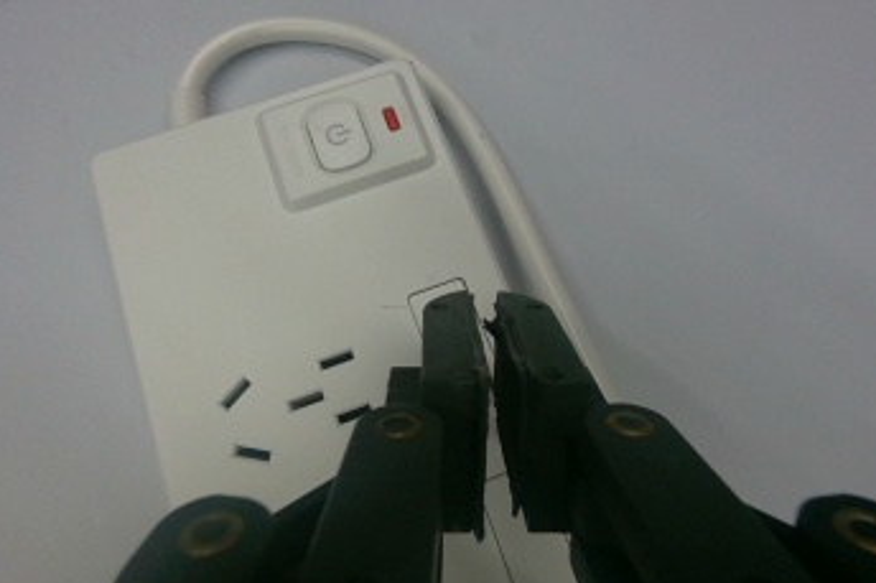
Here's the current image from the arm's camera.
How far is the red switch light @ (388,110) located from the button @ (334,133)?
Straight line: 1.4 cm.
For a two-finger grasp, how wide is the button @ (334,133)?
Around 1.2 cm across.
